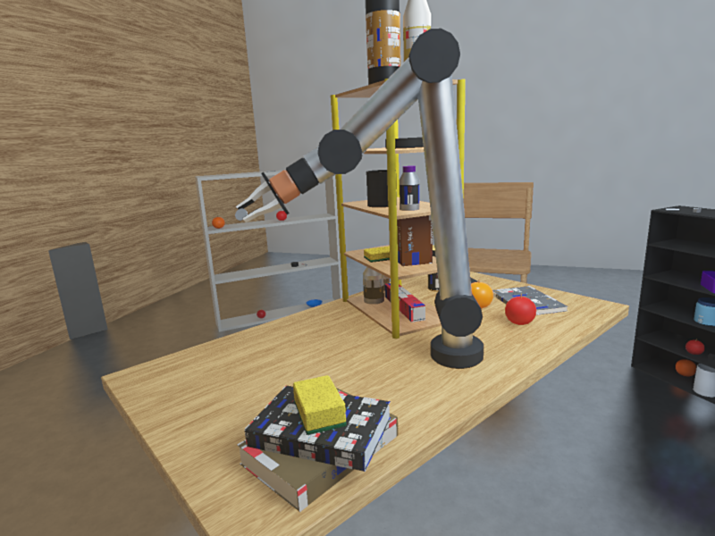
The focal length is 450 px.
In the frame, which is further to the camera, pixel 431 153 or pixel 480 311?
pixel 480 311

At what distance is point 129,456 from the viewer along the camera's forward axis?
1723 mm

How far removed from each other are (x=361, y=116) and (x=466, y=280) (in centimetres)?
36.9

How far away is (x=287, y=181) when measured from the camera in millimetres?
868

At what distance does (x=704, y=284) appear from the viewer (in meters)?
1.883

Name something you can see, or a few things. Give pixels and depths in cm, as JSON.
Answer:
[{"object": "bottle", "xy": [408, 189], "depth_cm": 103.5}, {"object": "book", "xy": [323, 446], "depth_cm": 60.1}]

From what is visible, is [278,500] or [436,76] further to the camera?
[436,76]

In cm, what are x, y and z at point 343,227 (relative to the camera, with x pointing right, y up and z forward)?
(-3.8, 11.3, 125.4)

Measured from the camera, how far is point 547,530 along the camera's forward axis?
131.7 centimetres

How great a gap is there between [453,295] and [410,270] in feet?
0.674

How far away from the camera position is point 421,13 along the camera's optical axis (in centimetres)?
95.4

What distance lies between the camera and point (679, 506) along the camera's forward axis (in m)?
1.377

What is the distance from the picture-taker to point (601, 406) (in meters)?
1.892

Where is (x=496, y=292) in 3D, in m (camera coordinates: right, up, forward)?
(0.397, -0.070, 1.289)

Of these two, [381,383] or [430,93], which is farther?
[381,383]

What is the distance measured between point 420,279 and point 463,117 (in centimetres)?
61.7

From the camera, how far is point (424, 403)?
2.602 feet

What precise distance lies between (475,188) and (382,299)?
1579mm
